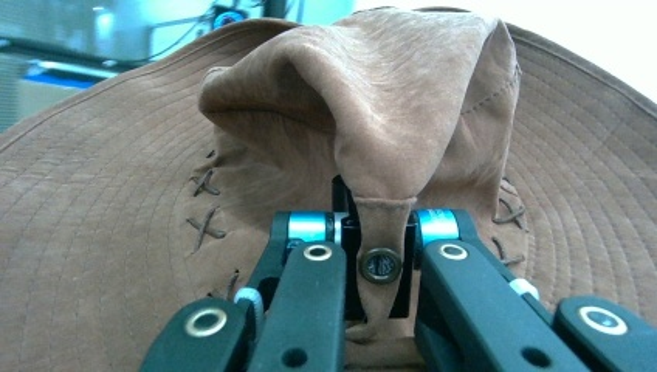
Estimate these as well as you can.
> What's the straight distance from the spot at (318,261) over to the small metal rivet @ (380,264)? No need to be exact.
2 cm
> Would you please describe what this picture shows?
A dark robotic gripper is holding part of a brown, suede-like hat with a wide stitched brim and dark cross-shaped lacing, with a blurry indoor background behind it.
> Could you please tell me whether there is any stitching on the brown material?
Yes, the brown material has visible stitching.
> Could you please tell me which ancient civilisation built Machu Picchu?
The Inca
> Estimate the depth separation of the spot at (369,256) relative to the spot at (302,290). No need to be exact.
2 cm
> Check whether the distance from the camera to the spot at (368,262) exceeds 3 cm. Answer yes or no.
yes
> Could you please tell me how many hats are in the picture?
Just one hat
